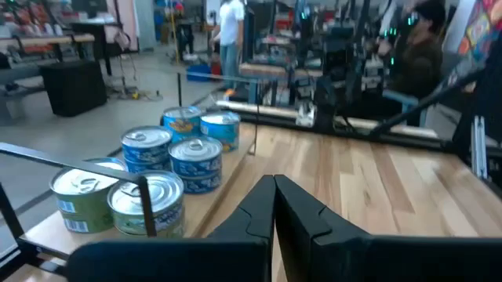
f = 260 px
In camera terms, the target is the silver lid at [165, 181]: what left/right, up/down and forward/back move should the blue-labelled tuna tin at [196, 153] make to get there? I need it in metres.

Left 0.024 m / down 0.033 m / back 0.075 m

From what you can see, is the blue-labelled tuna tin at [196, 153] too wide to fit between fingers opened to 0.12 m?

No

